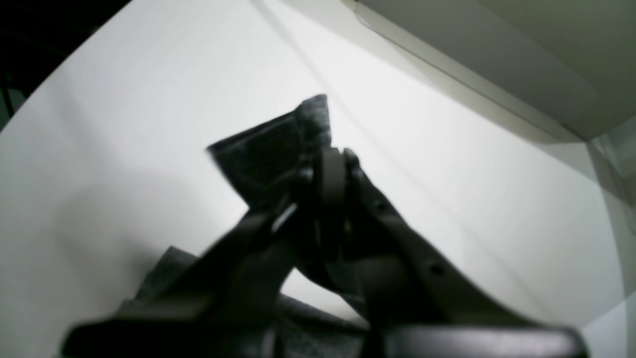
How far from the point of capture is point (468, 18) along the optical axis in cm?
49.5

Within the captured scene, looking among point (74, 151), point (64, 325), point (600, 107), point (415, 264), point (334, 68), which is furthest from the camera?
point (600, 107)

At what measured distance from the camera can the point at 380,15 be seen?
531 millimetres

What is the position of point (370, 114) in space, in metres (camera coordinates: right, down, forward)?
(0.070, -0.099, 0.400)

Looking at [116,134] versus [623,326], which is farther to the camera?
[623,326]

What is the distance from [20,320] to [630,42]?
2.849ft

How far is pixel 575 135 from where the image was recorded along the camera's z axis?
633 mm

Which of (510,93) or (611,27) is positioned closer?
(611,27)

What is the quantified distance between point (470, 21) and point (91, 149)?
61.2 centimetres

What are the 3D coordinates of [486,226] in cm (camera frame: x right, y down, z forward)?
(24.2, 6.6, 39.9)

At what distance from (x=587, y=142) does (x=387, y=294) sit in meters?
0.851

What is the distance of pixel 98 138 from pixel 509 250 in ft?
1.730

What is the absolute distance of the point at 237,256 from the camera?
0.066 meters

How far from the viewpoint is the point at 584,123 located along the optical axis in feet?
1.974

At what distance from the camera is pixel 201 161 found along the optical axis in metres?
0.279

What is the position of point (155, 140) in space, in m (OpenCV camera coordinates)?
(-0.169, -0.041, 0.271)

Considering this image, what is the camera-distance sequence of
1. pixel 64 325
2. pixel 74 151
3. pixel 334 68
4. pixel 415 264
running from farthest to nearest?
pixel 334 68 > pixel 74 151 > pixel 64 325 > pixel 415 264

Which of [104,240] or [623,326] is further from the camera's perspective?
[623,326]

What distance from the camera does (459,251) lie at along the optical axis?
360 millimetres

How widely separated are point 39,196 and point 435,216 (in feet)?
1.363

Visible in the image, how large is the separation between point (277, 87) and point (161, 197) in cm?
19.7

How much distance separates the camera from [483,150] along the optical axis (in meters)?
0.473

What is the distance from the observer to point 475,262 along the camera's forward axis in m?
0.363
